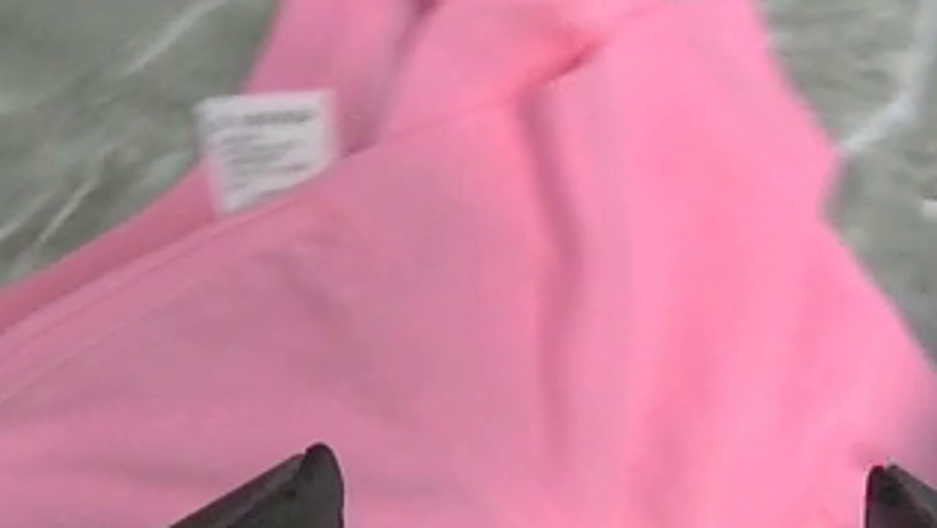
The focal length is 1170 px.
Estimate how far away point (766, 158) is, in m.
0.387
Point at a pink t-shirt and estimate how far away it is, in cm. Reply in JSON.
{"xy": [594, 357], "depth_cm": 34.4}
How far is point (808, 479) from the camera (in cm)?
40.5
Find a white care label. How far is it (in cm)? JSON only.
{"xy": [265, 140], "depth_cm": 27.8}
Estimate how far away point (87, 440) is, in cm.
25.4
